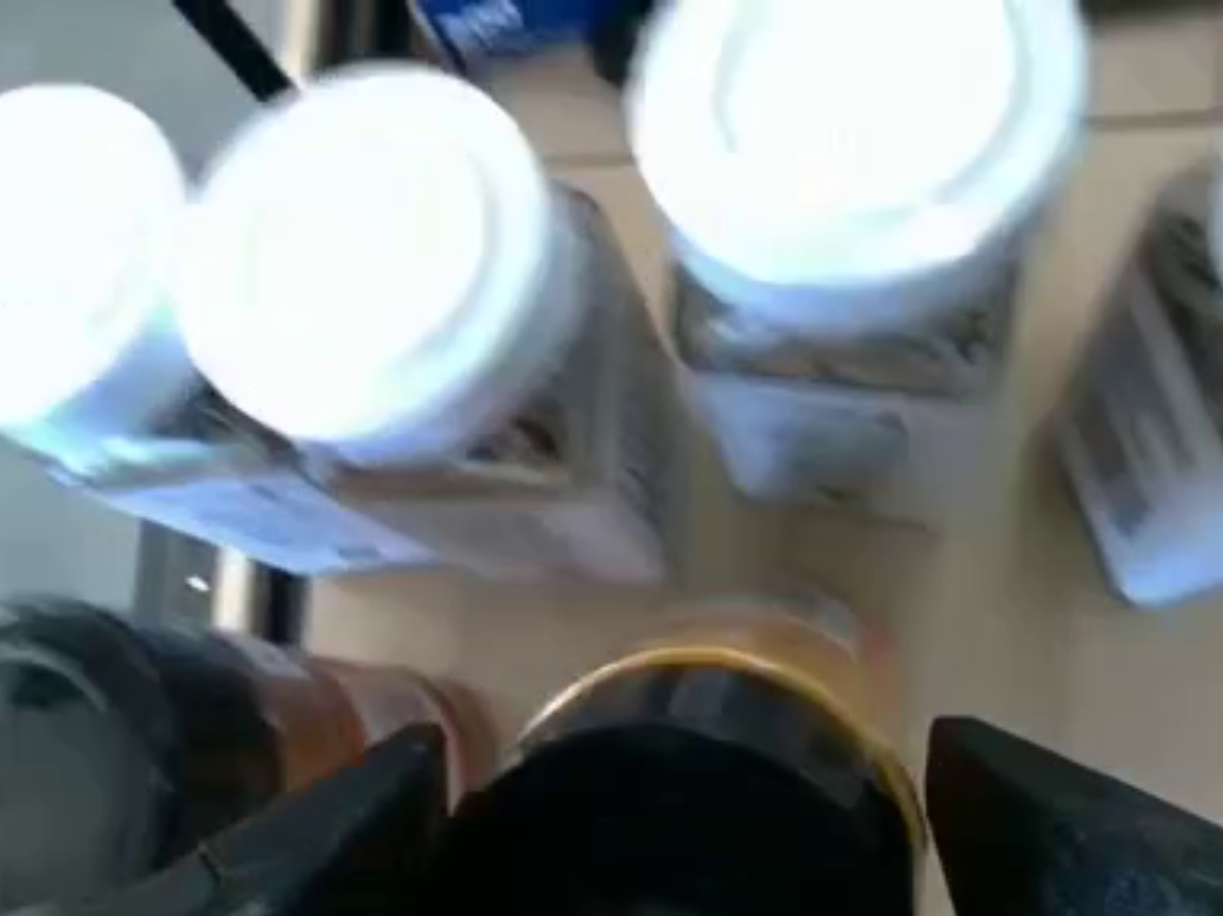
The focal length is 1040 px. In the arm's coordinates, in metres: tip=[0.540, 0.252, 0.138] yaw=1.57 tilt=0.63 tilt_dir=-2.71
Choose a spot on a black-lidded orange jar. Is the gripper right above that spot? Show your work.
Black-lidded orange jar: pixel (675, 911)
Spot straight below the gripper: (695, 763)
Error right in the image ≈ 0.005 m
Error up in the image ≈ -0.012 m
Image right, in the arm's axes = (cos(yaw), sin(yaw)) = (cos(1.57), sin(1.57)) = (0.001, 1.000)
Image up, in the arm's axes = (-sin(yaw), cos(yaw)) = (-1.000, 0.001)
Move = error right · image right + error up · image up = 0.005 · (0.001, 1.000) + (-0.012) · (-1.000, 0.001) = (0.012, 0.005) m
Goal = tip + move = (0.540, 0.252) + (0.012, 0.005) = (0.552, 0.257) m
Length of the move = √(0.012² + 0.005²) = 0.013 m
Lined up (within 0.02 m)? 0.013 < 0.02, so yes
